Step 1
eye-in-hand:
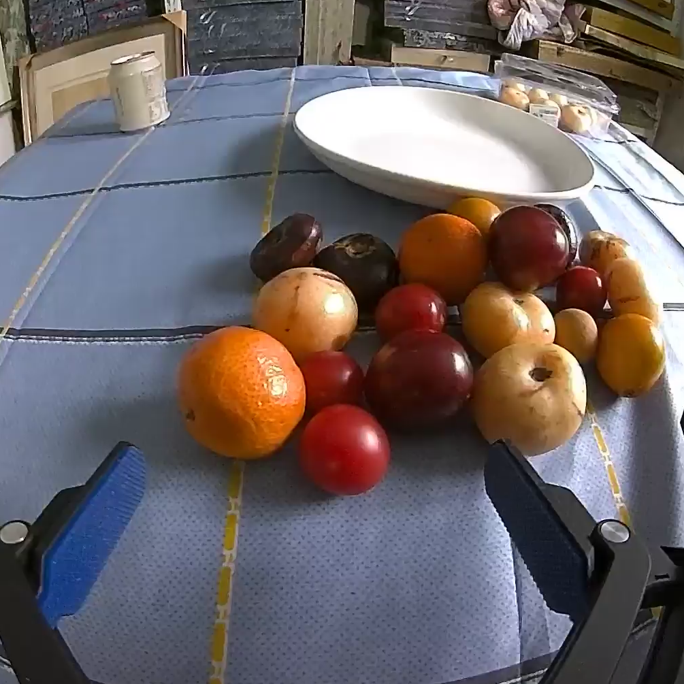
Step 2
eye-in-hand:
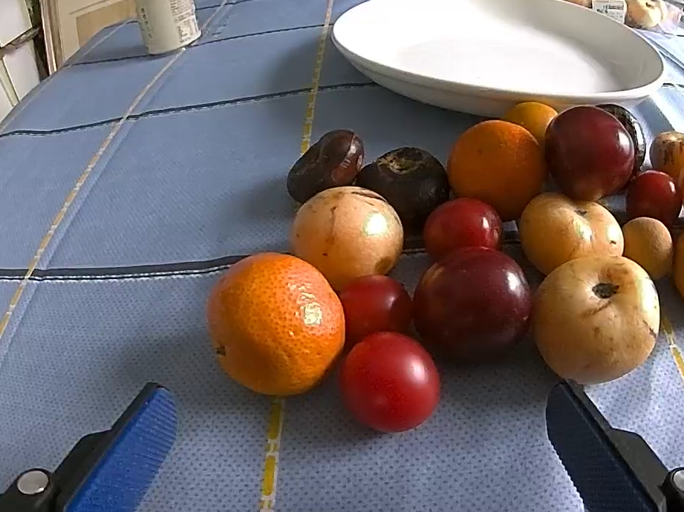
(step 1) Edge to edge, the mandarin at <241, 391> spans 4.4 cm.
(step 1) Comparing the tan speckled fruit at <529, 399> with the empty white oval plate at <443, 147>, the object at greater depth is the empty white oval plate.
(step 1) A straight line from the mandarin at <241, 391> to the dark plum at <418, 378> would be 6.1 cm long.
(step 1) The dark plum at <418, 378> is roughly 4.1 cm across.
